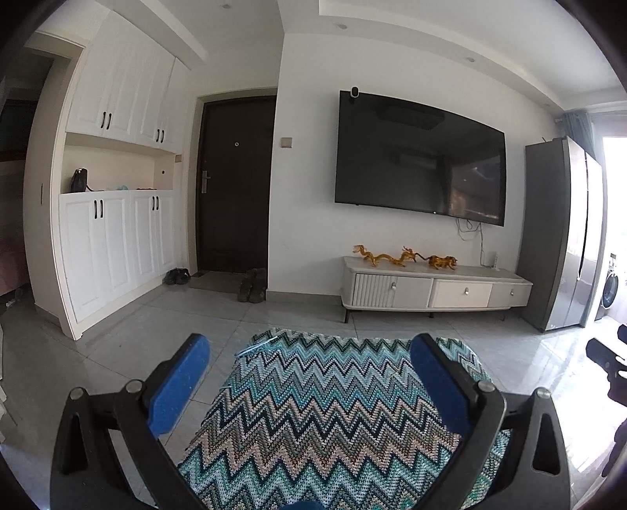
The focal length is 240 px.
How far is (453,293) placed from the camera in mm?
1586

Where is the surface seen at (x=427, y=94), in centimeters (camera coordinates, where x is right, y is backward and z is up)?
(98.4, -146.7, 142.0)

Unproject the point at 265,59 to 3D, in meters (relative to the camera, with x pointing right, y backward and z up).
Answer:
(-0.456, -1.747, 2.064)

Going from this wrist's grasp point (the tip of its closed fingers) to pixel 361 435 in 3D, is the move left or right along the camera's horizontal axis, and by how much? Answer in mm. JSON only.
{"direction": "right", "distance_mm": 85}

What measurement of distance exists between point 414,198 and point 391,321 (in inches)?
36.92

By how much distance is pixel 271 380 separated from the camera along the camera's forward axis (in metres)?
0.444

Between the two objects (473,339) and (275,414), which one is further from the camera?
(473,339)

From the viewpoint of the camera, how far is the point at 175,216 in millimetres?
2230

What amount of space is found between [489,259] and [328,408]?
7.152ft

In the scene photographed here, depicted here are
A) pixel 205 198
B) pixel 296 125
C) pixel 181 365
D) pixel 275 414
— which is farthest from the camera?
pixel 205 198

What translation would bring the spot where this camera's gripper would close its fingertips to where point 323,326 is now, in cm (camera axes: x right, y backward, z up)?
(8.8, -148.6, -38.9)

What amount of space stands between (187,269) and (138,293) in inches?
26.45

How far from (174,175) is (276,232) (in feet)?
4.577

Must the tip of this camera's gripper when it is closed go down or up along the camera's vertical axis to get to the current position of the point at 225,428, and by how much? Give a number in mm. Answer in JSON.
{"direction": "down", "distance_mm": 233}

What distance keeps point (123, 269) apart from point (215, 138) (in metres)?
1.665

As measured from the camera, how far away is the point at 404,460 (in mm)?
257

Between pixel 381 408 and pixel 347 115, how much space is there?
1.780 meters

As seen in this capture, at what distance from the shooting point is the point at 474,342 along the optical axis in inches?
53.42

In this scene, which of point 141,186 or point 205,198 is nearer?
point 141,186

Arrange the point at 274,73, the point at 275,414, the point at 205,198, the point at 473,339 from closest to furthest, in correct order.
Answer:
the point at 275,414
the point at 473,339
the point at 274,73
the point at 205,198

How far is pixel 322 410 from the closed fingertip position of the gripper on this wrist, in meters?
0.335

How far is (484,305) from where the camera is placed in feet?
5.244

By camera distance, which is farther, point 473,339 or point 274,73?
point 274,73

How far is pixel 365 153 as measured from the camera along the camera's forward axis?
5.200ft

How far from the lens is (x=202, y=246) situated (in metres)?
2.558

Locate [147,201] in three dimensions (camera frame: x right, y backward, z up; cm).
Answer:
(-146.2, -174.6, 56.3)

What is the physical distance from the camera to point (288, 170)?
5.645ft
